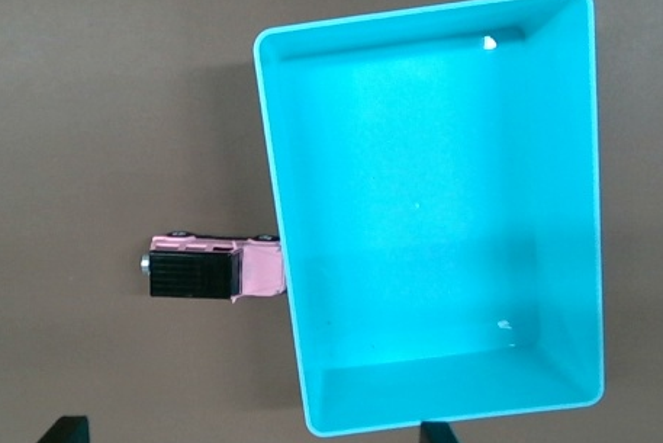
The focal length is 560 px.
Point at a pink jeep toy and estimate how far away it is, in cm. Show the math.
Location: (187, 266)
Edge pixels: (212, 298), (215, 236)
Apparent size = sqrt((215 - 212)**2 + (298 - 236)**2) = 62 px
Real size ~ 5.8 cm
Depth = focal length * real size / apparent size = 560 * 5.8 / 62 = 52.4 cm
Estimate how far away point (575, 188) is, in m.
0.434
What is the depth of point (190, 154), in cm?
51.1
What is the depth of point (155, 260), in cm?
48.1
